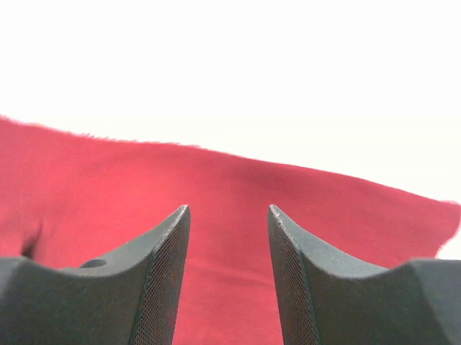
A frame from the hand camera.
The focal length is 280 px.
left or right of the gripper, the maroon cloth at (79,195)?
Left
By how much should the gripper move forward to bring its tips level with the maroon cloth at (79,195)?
About 8.5 cm
